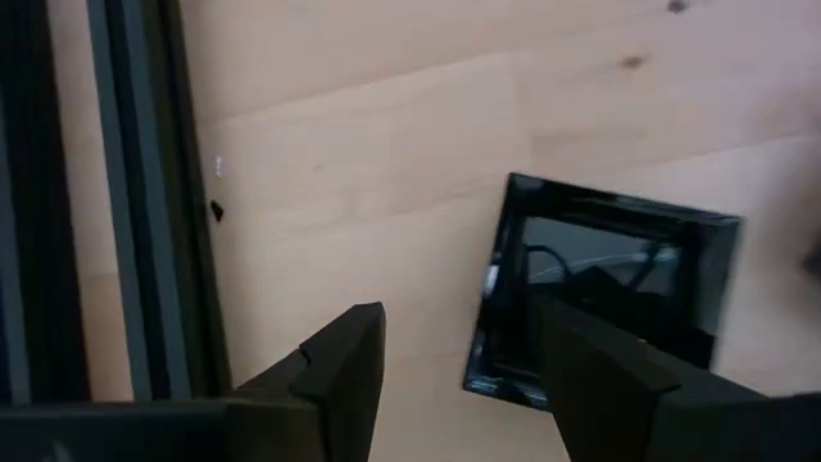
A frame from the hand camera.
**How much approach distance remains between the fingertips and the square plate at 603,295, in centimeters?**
About 1.5 centimeters.

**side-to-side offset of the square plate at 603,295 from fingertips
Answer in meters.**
Right 0.047 meters.

